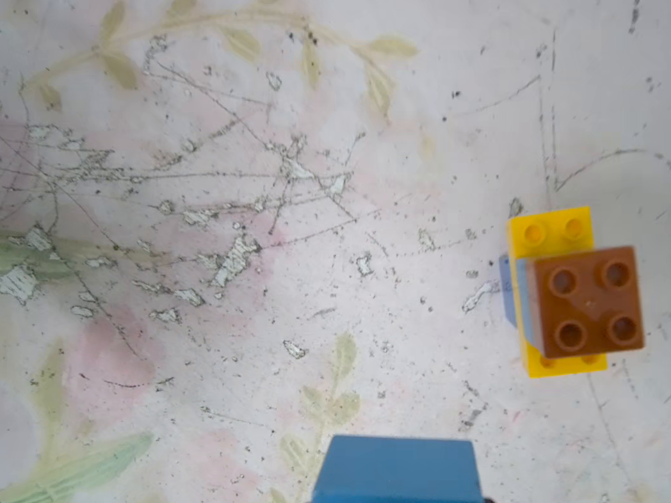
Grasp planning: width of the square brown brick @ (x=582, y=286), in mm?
34 mm
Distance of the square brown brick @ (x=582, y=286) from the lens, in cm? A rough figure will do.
14 cm
